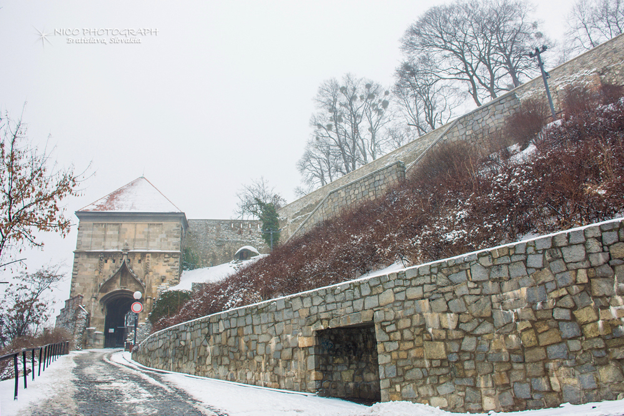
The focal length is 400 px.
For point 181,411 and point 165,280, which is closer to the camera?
point 181,411

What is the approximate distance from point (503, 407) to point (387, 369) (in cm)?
164

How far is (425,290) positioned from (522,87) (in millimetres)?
12439

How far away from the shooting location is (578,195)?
5988 mm

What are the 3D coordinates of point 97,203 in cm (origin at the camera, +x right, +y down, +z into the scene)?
(-1442, -29, 2705)

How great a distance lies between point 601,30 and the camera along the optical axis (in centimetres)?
2020

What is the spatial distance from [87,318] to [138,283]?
328cm

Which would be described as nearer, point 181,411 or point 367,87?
point 181,411

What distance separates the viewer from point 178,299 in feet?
67.8

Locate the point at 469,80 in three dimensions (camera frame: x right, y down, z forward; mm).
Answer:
(8259, -6705, 21078)

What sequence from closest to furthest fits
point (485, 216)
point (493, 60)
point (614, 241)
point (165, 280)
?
point (614, 241)
point (485, 216)
point (493, 60)
point (165, 280)

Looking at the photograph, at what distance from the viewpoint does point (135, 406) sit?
563cm

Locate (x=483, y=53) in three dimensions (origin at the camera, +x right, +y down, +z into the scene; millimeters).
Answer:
(8885, -7995, 20859)

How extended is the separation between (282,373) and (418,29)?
69.2ft

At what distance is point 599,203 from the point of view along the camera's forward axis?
565 cm

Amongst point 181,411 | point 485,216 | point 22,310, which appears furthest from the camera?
point 22,310

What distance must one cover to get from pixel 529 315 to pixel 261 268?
941 centimetres

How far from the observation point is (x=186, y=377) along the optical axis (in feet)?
29.4

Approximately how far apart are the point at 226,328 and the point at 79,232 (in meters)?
21.4

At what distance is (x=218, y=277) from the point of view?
846 inches

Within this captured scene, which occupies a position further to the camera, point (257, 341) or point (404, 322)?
point (257, 341)

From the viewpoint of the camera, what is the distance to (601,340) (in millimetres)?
4188

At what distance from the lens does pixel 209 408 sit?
5.69m
